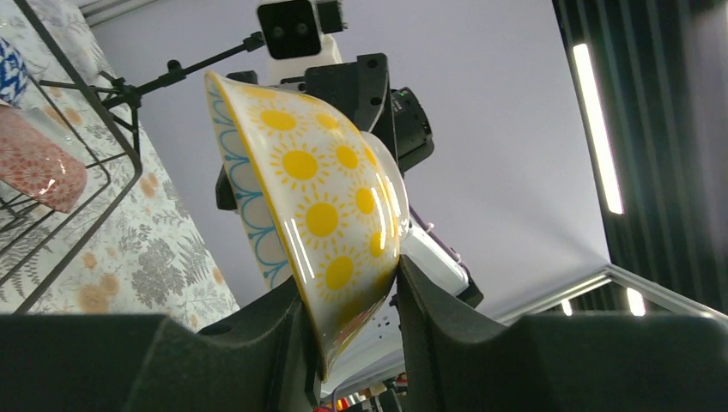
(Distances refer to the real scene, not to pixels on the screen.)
Please estimate how far point (289,260) lies from point (326,319). Answer: 0.021 m
Let me know the depth of point (201,51). Answer: 0.780 m
Seen from the camera, which is farther off, point (50,119) or point (664,74)? Answer: Point (664,74)
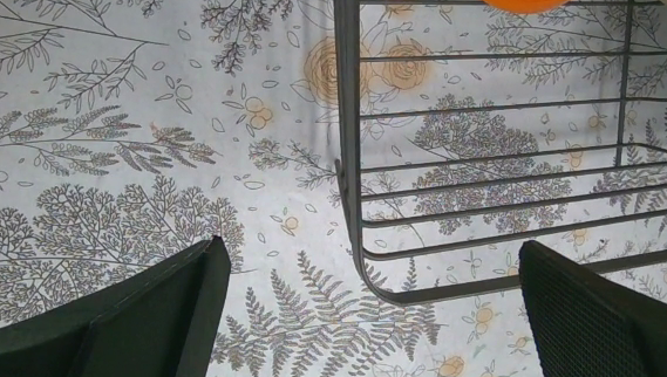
Please estimate how far point (61,151) lies from point (327,164). Answer: 0.139 m
Let me know the depth of point (545,1). Answer: 0.261 m
Seen from the camera, which is farther off, point (344,338) or point (61,151)? Answer: Point (344,338)
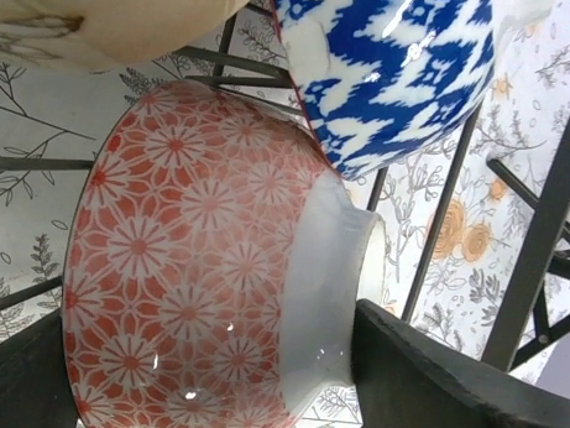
Please estimate how far point (350,68) lies from point (244,251). Answer: 0.047 m
Let me know the depth of point (244,251). Answer: 0.121 m
Seen from the camera, which is farther off, point (496,219) or point (106,401)? Answer: Point (496,219)
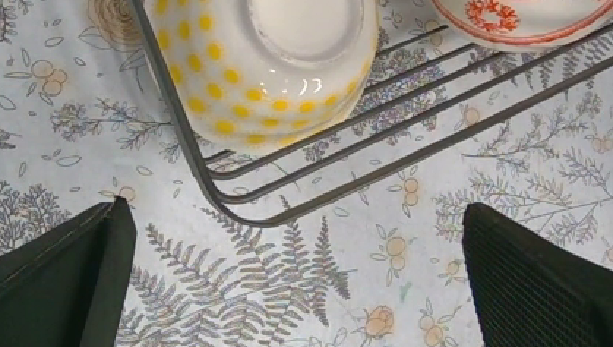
Please estimate how far point (199,128) lies from point (27,117). Answer: 0.083 m
Let me know the depth of point (27,117). Answer: 0.293 m
Seen from the camera, which is farther off, point (277,322) or point (186,21)? Answer: Point (277,322)
